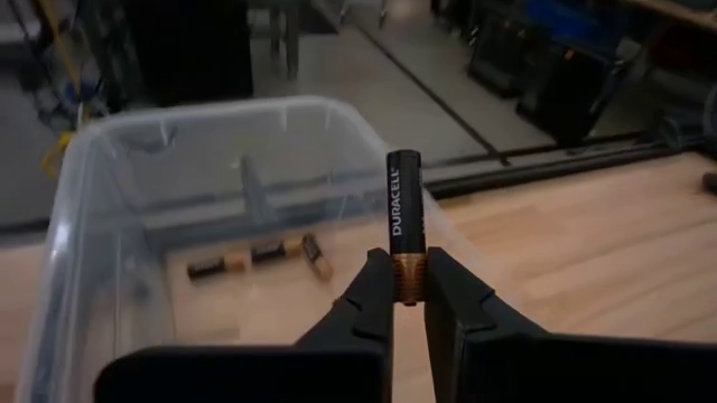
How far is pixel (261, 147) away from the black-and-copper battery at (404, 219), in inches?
Around 8.6 in.

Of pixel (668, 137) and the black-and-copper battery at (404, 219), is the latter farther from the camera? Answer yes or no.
No.

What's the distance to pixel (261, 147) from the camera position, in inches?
Around 11.5 in.

